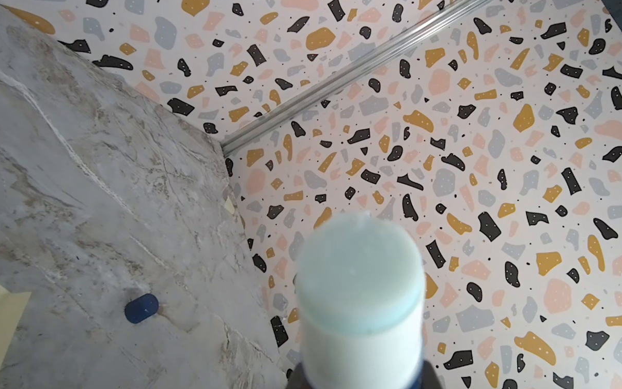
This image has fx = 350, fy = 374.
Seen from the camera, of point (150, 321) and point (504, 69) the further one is point (504, 69).
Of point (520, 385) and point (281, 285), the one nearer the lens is point (520, 385).
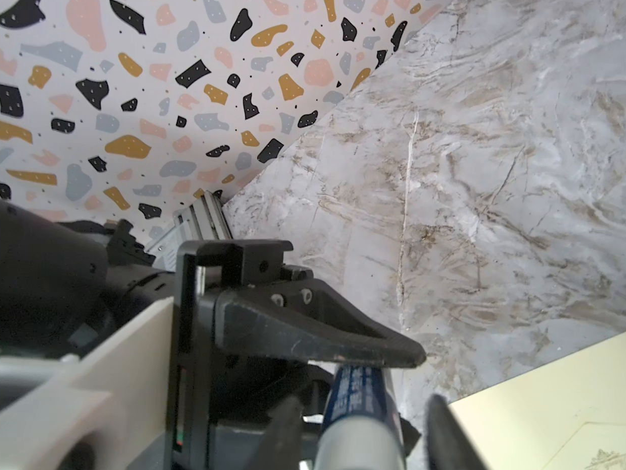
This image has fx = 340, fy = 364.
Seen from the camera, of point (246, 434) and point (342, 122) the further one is point (342, 122).
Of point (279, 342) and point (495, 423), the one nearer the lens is point (279, 342).
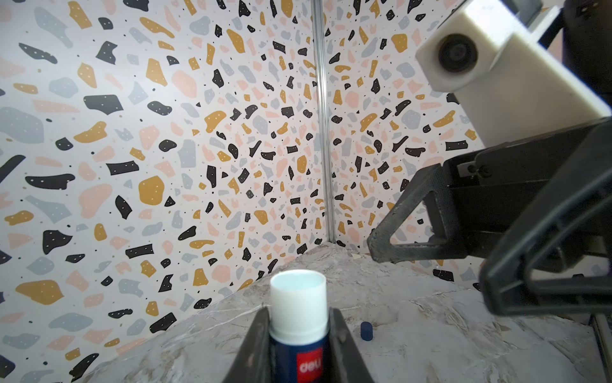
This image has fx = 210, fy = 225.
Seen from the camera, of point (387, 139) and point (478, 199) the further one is point (387, 139).
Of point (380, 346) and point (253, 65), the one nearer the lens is point (380, 346).
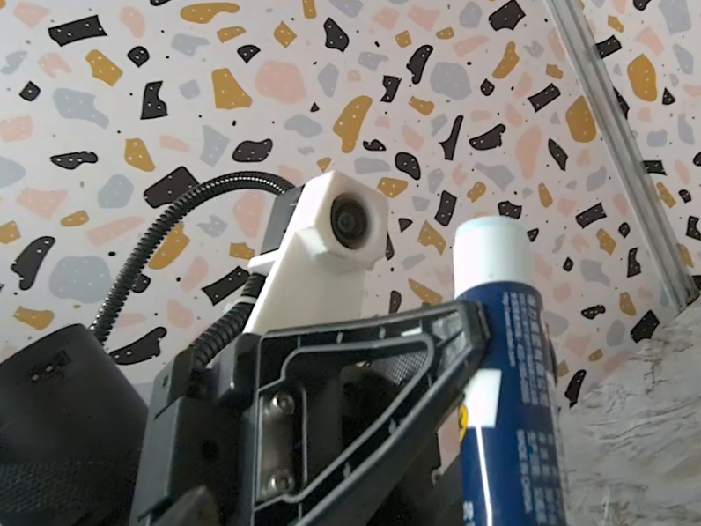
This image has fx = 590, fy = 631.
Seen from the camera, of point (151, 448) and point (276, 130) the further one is point (276, 130).
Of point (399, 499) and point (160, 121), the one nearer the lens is point (399, 499).
